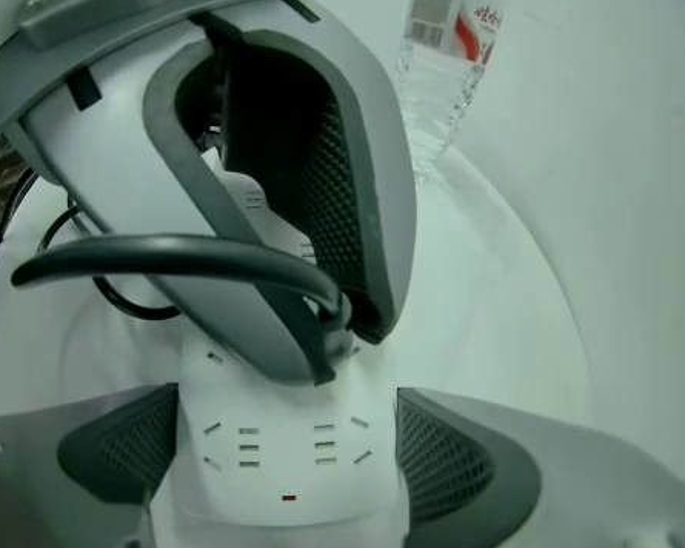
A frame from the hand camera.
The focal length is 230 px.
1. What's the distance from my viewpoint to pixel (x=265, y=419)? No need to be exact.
8 centimeters.
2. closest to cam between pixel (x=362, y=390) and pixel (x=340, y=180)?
Pixel (x=340, y=180).
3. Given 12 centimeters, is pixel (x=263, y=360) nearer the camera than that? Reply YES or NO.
YES.
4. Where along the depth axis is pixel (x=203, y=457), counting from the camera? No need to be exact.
7 centimeters.
